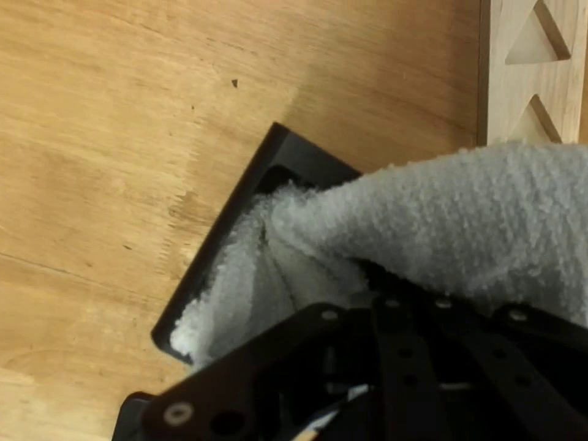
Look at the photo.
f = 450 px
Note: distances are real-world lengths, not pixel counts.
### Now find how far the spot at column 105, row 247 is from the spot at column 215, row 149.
92 millimeters

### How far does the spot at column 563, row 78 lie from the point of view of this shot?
239 millimeters

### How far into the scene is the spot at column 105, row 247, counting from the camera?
281 millimeters

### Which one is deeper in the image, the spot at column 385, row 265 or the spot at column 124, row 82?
the spot at column 124, row 82

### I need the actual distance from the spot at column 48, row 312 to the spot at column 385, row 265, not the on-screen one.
239 millimeters

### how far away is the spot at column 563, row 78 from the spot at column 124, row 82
242 millimeters

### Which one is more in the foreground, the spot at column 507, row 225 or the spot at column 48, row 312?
the spot at column 507, row 225

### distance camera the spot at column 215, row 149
265 millimeters

